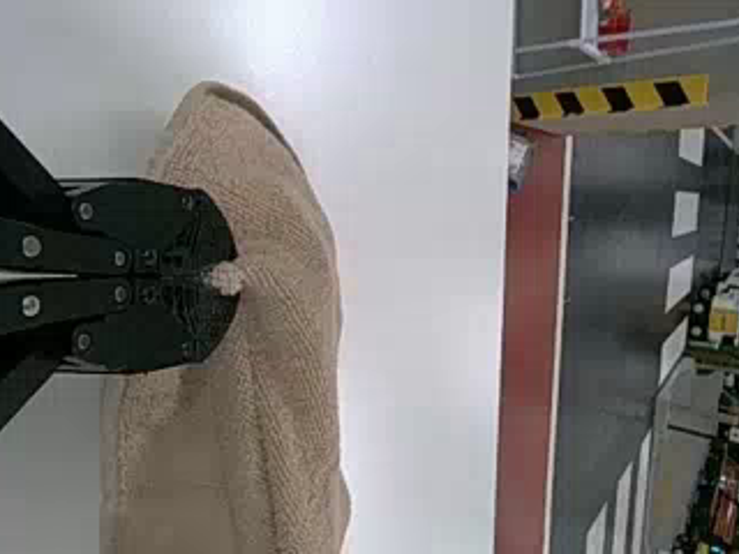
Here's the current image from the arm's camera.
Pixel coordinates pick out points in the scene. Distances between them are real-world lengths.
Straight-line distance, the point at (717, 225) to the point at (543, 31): 862 centimeters.
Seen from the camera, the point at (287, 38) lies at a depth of 31 centimeters.
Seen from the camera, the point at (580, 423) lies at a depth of 357 centimeters.
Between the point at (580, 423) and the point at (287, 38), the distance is 383 centimeters.
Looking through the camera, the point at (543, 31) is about 201 centimeters away.
